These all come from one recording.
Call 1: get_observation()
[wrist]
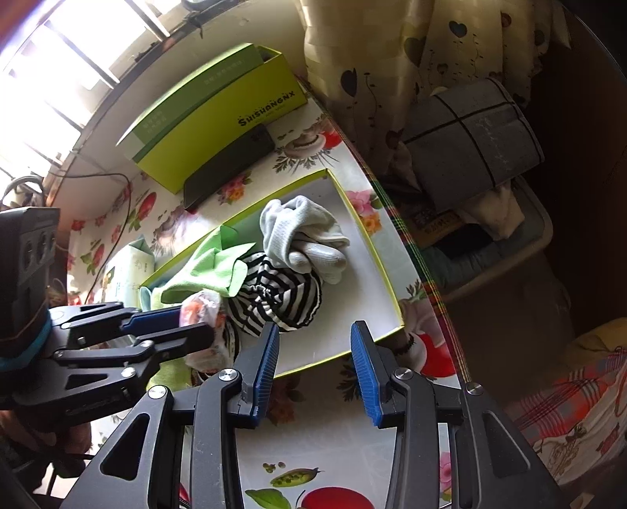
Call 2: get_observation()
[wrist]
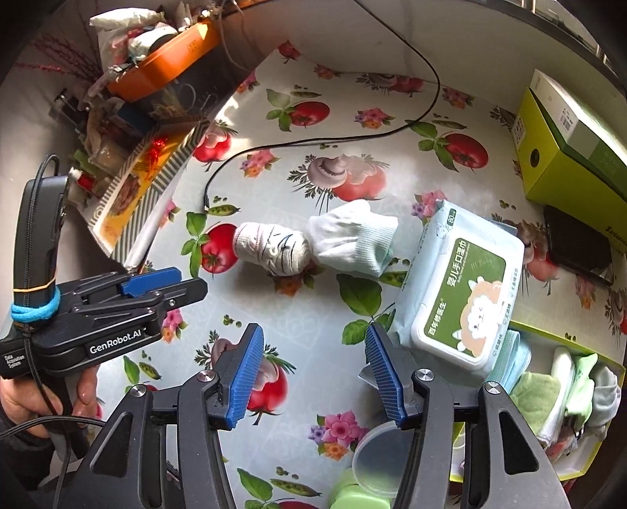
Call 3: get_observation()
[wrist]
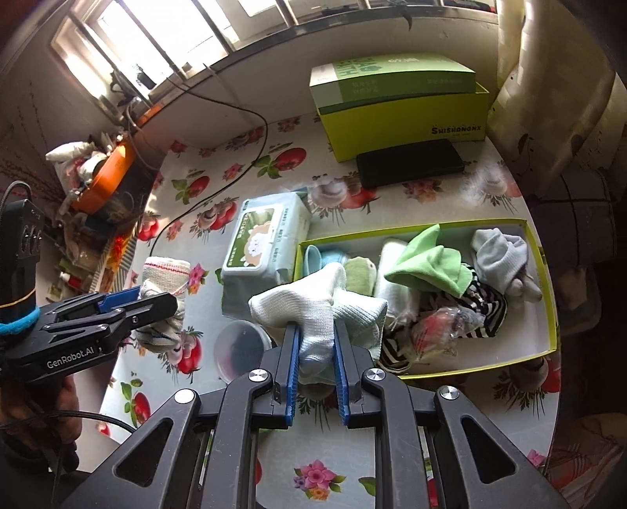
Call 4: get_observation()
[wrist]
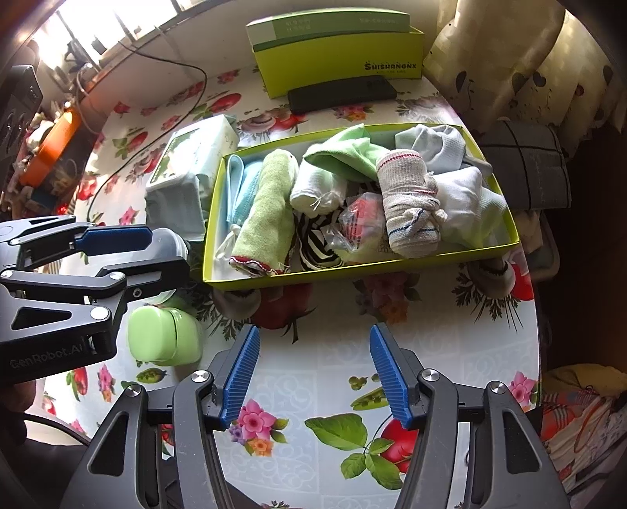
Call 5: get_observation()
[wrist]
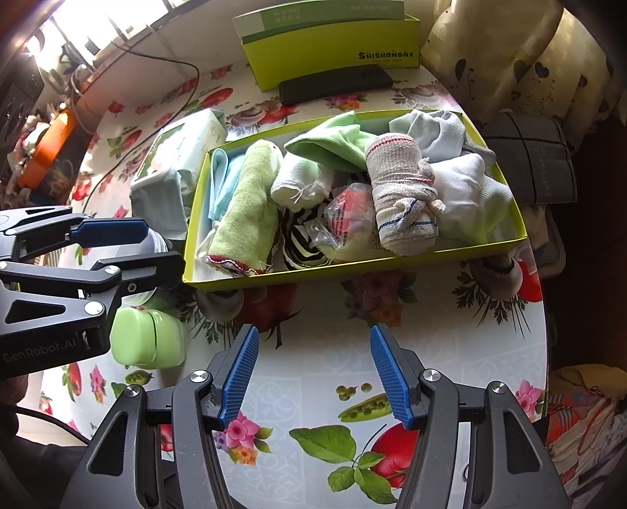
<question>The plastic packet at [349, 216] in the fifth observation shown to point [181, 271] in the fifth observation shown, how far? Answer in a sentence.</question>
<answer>The Euclidean distance from the plastic packet at [349, 216] in the fifth observation shown to point [181, 271] in the fifth observation shown measures 11.3 centimetres.</answer>
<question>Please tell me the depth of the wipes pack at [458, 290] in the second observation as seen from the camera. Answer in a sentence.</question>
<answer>The camera is separated from the wipes pack at [458, 290] in the second observation by 14.6 centimetres.</answer>
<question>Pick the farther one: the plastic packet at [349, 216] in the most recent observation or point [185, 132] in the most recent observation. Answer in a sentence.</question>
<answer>Comparing the plastic packet at [349, 216] in the most recent observation with point [185, 132] in the most recent observation, the object at greater depth is point [185, 132] in the most recent observation.</answer>
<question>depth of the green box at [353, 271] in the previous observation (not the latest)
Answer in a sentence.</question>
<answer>The picture puts the green box at [353, 271] in the previous observation (not the latest) at a depth of 17.9 centimetres.</answer>
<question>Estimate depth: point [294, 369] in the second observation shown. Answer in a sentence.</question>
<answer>The picture puts point [294, 369] in the second observation shown at a depth of 22.1 centimetres.</answer>
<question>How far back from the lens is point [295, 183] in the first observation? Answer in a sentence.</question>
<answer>The depth at point [295, 183] in the first observation is 21.3 centimetres.</answer>
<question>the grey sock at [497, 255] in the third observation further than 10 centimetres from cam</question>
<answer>Yes</answer>
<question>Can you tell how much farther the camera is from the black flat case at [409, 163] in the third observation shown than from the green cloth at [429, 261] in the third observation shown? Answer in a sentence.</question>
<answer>The black flat case at [409, 163] in the third observation shown is farther from the camera than the green cloth at [429, 261] in the third observation shown by 12.0 centimetres.</answer>
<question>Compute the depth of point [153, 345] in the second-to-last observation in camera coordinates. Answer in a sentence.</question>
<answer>The picture puts point [153, 345] in the second-to-last observation at a depth of 15.4 centimetres.</answer>
